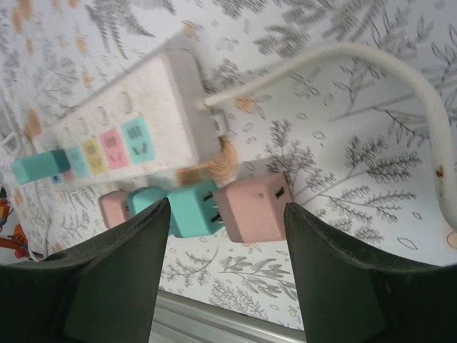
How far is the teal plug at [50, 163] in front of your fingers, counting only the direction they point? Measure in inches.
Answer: Something like 4.8 inches.
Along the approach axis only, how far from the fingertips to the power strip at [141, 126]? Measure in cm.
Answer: Roughly 8.3 centimeters.
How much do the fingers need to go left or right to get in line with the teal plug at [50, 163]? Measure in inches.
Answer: 7.8 inches left.
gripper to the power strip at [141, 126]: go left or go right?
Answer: Should be left.
